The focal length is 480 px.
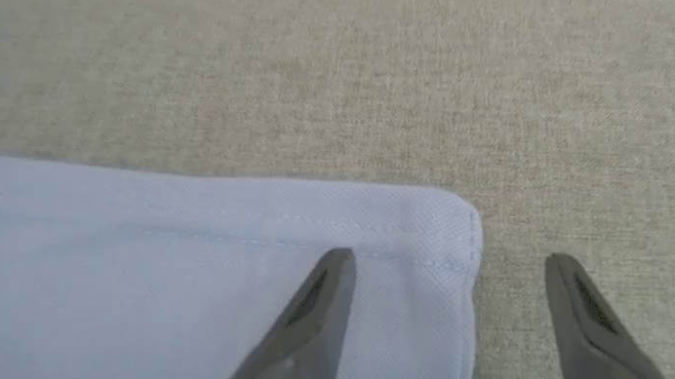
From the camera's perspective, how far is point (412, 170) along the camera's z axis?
14.3 centimetres

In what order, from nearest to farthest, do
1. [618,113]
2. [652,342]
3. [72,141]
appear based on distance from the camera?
[652,342] < [618,113] < [72,141]

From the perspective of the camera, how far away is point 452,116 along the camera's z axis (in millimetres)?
148

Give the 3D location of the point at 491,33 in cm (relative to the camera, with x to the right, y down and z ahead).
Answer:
(5.1, -5.2, 15.6)

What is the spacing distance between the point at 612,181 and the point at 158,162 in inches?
5.50

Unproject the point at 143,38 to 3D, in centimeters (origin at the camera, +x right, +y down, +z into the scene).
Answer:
(-6.4, -5.1, 18.1)

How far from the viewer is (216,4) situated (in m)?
0.181

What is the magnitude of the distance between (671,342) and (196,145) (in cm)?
15.1

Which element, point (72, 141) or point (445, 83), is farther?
point (72, 141)

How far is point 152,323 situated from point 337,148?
2.72 inches

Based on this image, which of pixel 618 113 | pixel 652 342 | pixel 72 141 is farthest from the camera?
pixel 72 141

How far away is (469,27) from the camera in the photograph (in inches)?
6.24

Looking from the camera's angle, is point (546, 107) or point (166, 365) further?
point (546, 107)

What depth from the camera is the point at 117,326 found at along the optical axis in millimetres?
125

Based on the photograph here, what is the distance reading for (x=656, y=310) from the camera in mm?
114

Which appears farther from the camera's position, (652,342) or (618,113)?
(618,113)

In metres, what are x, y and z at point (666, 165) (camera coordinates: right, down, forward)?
(0.098, -0.008, 0.129)

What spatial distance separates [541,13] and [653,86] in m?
0.044

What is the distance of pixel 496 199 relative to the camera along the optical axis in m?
0.134

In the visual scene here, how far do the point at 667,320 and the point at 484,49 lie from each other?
10.0 cm

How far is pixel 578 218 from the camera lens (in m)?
0.128

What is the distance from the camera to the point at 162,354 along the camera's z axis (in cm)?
12.3

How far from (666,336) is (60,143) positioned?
0.634 feet
